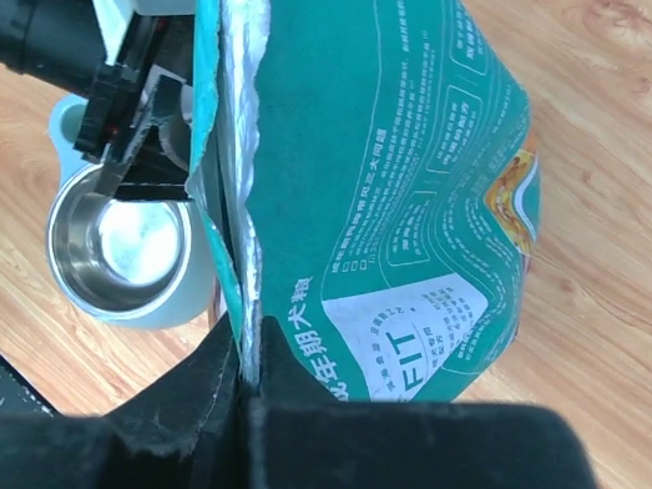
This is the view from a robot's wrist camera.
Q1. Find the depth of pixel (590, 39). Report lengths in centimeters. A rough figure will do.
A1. Its depth is about 43 cm.

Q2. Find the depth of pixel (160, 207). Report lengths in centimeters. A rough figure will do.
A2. Its depth is about 46 cm.

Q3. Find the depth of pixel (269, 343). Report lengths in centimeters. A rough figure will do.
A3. Its depth is about 12 cm.

